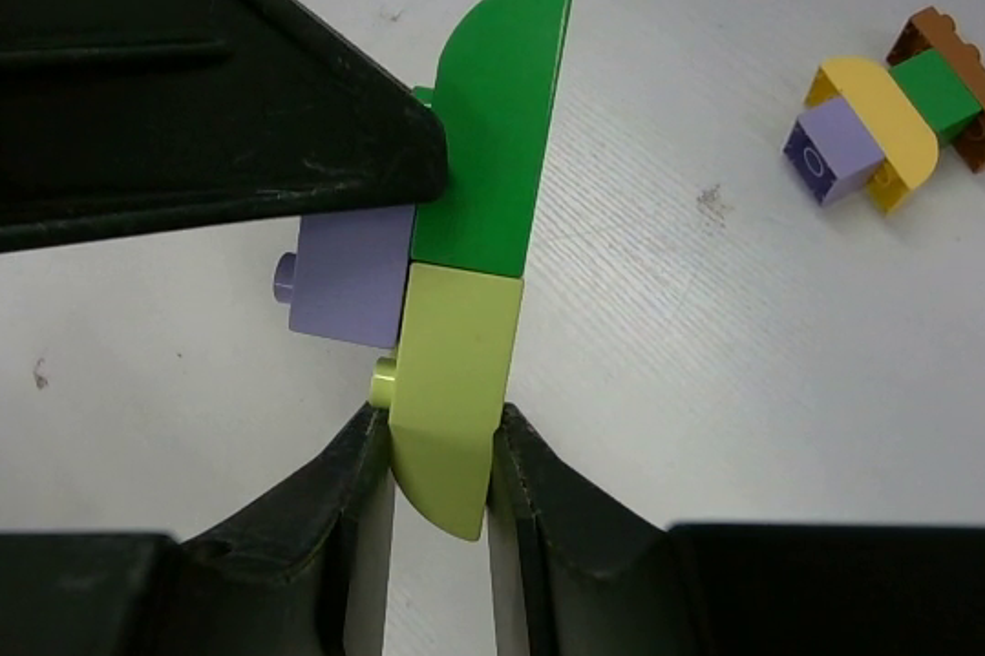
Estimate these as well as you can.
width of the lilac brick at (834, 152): 3 cm
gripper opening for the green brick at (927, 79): 2 cm
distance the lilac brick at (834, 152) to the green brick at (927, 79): 4 cm
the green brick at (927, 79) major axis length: 3 cm
